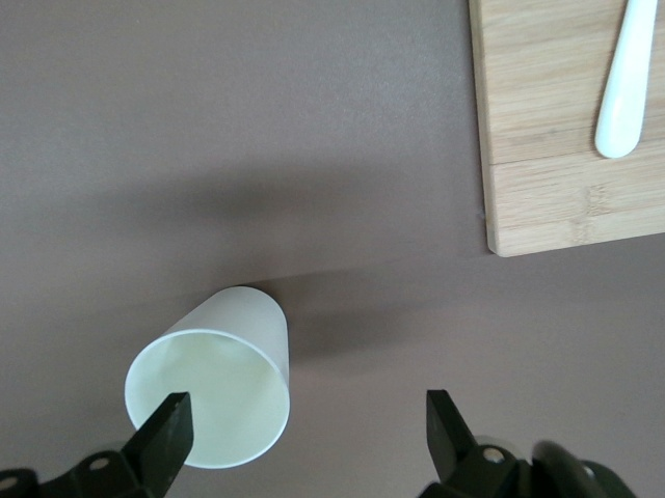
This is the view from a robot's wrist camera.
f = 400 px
(1) Turn this photo upside down. Is the cup at 224,353 then to the right or left of the gripper?
Solution: Right
(2) Seen through the back of a slide of this image, which side holds the wooden cutting board at 555,194, left or right?
Solution: Left
